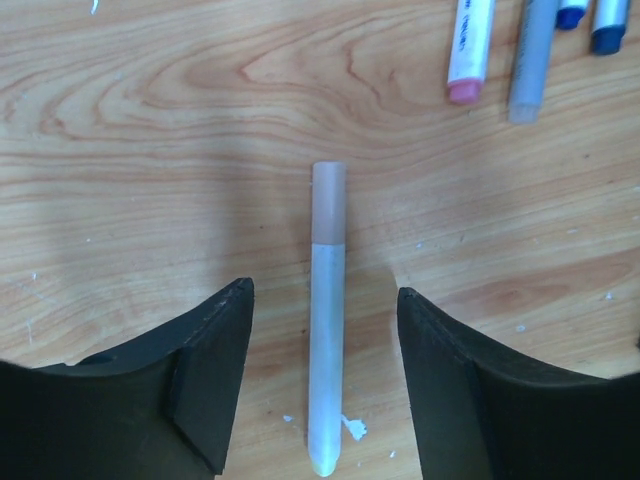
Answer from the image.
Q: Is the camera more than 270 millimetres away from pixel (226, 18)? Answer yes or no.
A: No.
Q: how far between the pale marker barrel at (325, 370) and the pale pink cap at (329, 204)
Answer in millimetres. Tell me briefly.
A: The distance is about 64 millimetres.
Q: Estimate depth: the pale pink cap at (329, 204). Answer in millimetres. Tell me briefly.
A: About 143 millimetres.
